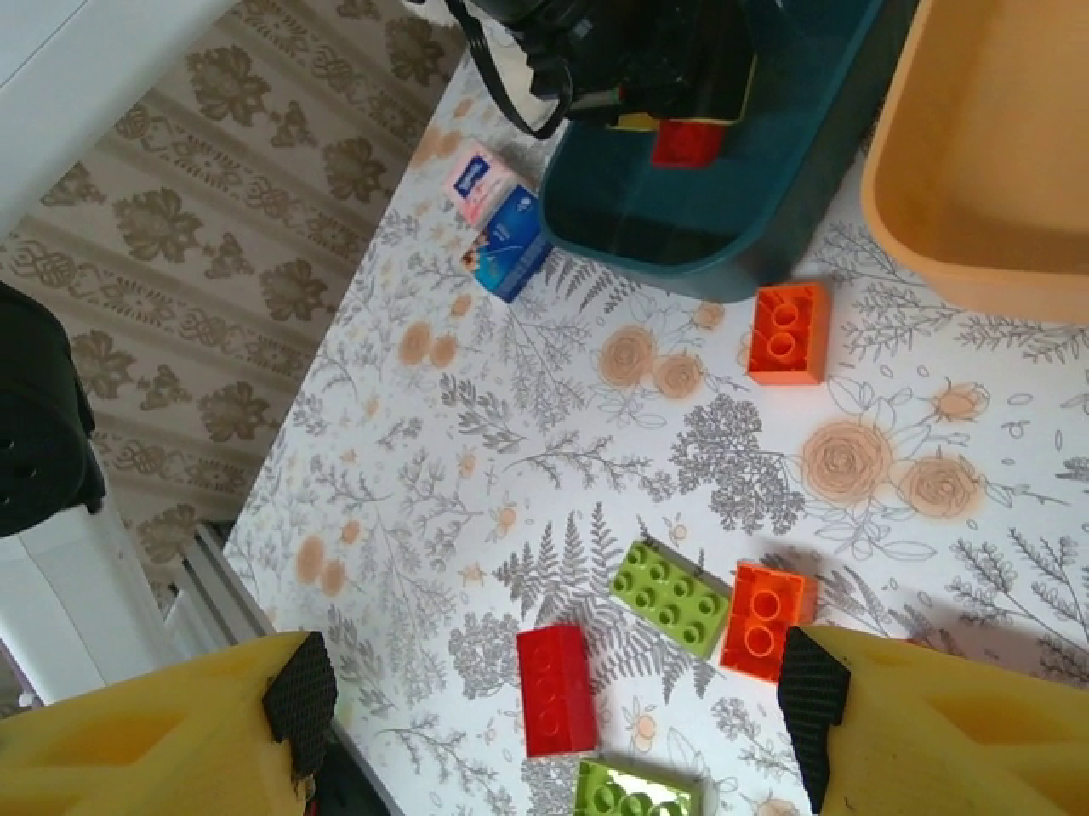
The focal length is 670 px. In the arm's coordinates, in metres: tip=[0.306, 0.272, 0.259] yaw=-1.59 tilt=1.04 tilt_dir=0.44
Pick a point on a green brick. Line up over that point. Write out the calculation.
Green brick: at (664, 594)
Spot straight below the gripper: (920, 692)
Offset right in the picture ≈ -0.107 m
Offset up in the picture ≈ 0.052 m
Picture right, in the arm's axes = (cos(yaw), sin(yaw)) = (cos(-1.59), sin(-1.59)) = (-0.019, -1.000)
Picture up, in the arm's axes = (-sin(yaw), cos(yaw)) = (1.000, -0.019)
Move = offset right · picture right + offset up · picture up = -0.107 · (-0.019, -1.000) + 0.052 · (1.000, -0.019) = (0.054, 0.106) m
Target = tip + move = (0.306, 0.272) + (0.054, 0.106) = (0.360, 0.378) m
Distance to move = √(0.054² + 0.106²) = 0.119 m
Lined up before moving (within 0.02 m)? 0.119 ≥ 0.02, so no
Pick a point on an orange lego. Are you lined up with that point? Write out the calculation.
Orange lego: at (788, 349)
Spot straight below the gripper: (920, 692)
Offset right in the picture ≈ -0.021 m
Offset up in the picture ≈ 0.162 m
Picture right, in the arm's axes = (cos(yaw), sin(yaw)) = (cos(-1.59), sin(-1.59)) = (-0.019, -1.000)
Picture up, in the arm's axes = (-sin(yaw), cos(yaw)) = (1.000, -0.019)
Move = offset right · picture right + offset up · picture up = -0.021 · (-0.019, -1.000) + 0.162 · (1.000, -0.019) = (0.162, 0.018) m
Target = tip + move = (0.306, 0.272) + (0.162, 0.018) = (0.468, 0.290) m
Distance to move = √(0.162² + 0.018²) = 0.163 m
Lined up (within 0.02 m)? 0.163 ≥ 0.02, so no
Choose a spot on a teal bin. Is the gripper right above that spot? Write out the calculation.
Teal bin: at (720, 230)
Spot straight below the gripper: (920, 692)
Offset right in the picture ≈ -0.047 m
Offset up in the picture ≈ 0.256 m
Picture right, in the arm's axes = (cos(yaw), sin(yaw)) = (cos(-1.59), sin(-1.59)) = (-0.019, -1.000)
Picture up, in the arm's axes = (-sin(yaw), cos(yaw)) = (1.000, -0.019)
Move = offset right · picture right + offset up · picture up = -0.047 · (-0.019, -1.000) + 0.256 · (1.000, -0.019) = (0.257, 0.042) m
Target = tip + move = (0.306, 0.272) + (0.257, 0.042) = (0.563, 0.314) m
Distance to move = √(0.257² + 0.042²) = 0.260 m
Lined up (within 0.02 m)? 0.260 ≥ 0.02, so no
